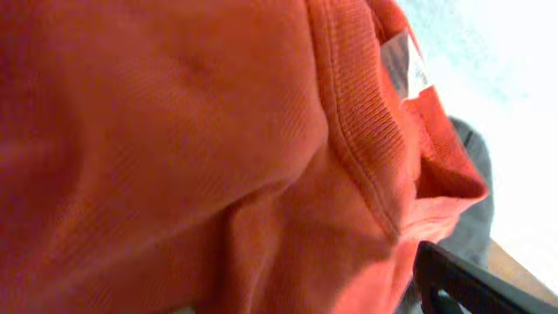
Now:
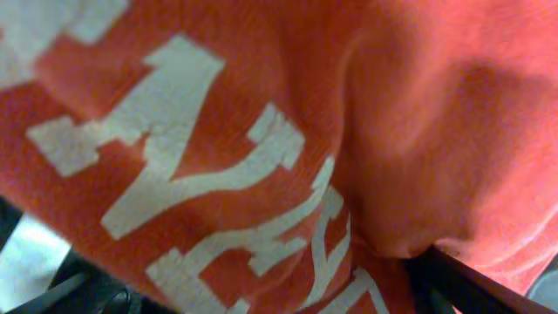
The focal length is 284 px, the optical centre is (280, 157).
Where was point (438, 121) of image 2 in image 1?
[282, 232]
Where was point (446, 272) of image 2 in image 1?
on the gripper
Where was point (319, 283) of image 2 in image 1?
out of view
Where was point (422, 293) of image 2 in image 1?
on the gripper
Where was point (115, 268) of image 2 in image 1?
on the gripper
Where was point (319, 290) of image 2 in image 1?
out of view
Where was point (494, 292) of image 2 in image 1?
on the gripper
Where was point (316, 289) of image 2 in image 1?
out of view
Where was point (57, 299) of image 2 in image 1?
on the gripper
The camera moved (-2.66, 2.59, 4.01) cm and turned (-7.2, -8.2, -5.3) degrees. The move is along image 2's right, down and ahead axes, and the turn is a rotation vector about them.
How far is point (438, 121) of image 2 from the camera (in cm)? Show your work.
Same point in image 1: (282, 232)
Lens distortion: small
Corrected for the turn = (282, 232) rotated by (7.2, 8.2, 5.3) degrees = (317, 197)
Shift in x = 317 - 438 = -121 px
Pixels from centre = 317 - 280 = 37 px
Depth = (focal length * move right - pixels from centre * move ahead) / shift = (284 * (-2.66) - 37 * 4.01) / (-121) = (-755.44 - 148.37) / (-121) = -903.81 / (-121) = 7.5 cm
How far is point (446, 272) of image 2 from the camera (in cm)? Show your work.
Same point in image 1: it moves with the camera, so can't triangulate
Depth by eye: about 7.4 cm
